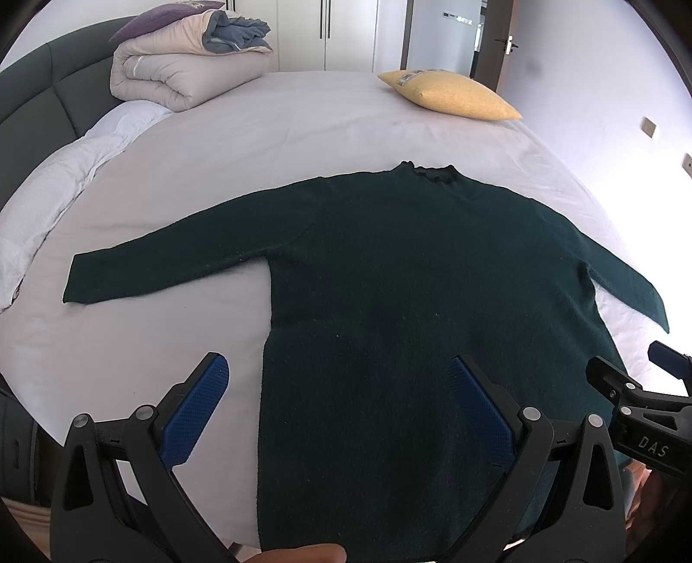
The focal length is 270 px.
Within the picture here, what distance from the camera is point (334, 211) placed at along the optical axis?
1.243 feet

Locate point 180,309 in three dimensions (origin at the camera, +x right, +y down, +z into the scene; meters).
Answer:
(-0.195, 0.031, 0.282)

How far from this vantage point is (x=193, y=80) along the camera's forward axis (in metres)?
0.830

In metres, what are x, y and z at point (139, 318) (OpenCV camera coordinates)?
(-0.257, 0.044, 0.268)

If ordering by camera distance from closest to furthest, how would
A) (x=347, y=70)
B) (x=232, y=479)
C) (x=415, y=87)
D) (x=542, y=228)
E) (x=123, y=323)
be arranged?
1. (x=232, y=479)
2. (x=123, y=323)
3. (x=542, y=228)
4. (x=415, y=87)
5. (x=347, y=70)

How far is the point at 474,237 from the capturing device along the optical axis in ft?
1.191

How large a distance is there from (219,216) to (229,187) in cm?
11.8

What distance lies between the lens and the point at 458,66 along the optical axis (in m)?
1.796

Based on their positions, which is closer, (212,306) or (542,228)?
(212,306)

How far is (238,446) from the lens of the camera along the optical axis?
0.651ft

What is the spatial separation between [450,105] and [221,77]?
39.28 inches

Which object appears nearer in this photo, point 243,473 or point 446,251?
point 243,473

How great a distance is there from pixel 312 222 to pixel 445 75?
0.965 metres

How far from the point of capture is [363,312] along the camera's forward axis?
284 mm

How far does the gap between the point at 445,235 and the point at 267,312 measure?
0.263 m

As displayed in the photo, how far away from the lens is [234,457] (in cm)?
19.2

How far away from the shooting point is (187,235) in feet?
1.128

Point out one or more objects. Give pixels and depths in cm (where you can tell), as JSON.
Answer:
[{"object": "folded duvet", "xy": [182, 65]}, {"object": "dark green long-sleeved sweater", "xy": [411, 277]}, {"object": "yellow pillow", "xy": [450, 93], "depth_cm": 76.1}, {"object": "white bed sheet", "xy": [303, 130]}, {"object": "dark headboard", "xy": [39, 108]}]
